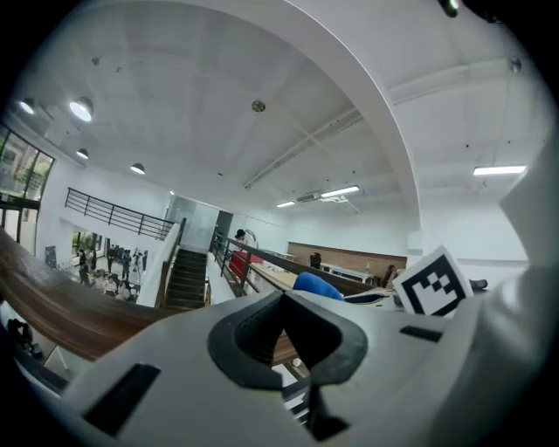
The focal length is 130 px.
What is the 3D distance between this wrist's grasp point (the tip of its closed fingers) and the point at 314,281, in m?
0.137

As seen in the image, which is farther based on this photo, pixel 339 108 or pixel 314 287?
pixel 339 108

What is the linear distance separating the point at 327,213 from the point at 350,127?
12.348ft

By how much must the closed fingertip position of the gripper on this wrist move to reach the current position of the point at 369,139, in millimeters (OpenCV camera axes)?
(1749, -1762, 1978)

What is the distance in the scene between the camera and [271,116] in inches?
91.17

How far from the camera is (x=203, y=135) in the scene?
307.5 centimetres

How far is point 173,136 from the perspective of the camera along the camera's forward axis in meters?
3.025

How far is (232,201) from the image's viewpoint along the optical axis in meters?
5.803

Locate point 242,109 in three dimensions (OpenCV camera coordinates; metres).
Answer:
(-0.850, -2.434, 2.208)

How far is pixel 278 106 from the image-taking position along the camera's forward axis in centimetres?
203.6

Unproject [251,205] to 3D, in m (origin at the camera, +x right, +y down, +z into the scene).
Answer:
(-1.484, -0.897, 6.287)

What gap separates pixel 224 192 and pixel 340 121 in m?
5.170

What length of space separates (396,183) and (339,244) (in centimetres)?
277.0

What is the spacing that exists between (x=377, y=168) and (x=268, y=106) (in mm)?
2880

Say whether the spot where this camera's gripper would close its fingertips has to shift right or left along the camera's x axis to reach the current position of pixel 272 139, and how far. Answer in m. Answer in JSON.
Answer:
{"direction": "left", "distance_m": 0.247}

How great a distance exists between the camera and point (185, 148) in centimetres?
370.6

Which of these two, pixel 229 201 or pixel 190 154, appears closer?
pixel 190 154

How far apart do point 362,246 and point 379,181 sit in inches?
83.39

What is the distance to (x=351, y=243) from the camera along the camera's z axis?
425.8 cm

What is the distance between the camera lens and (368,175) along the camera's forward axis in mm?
3092

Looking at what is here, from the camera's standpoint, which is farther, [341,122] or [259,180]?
[259,180]

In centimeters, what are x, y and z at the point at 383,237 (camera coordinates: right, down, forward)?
(307.5, 39.8, 341.1)

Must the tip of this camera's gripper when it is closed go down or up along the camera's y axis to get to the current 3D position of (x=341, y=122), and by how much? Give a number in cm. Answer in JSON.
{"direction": "up", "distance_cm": 193.3}

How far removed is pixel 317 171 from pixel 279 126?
172.7cm

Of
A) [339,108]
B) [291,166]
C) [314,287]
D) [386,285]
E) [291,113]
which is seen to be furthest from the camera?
[291,166]

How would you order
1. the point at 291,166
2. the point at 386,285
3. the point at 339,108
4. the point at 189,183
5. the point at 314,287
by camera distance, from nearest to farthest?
the point at 314,287 < the point at 339,108 < the point at 386,285 < the point at 291,166 < the point at 189,183

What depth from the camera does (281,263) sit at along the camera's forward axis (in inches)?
42.02
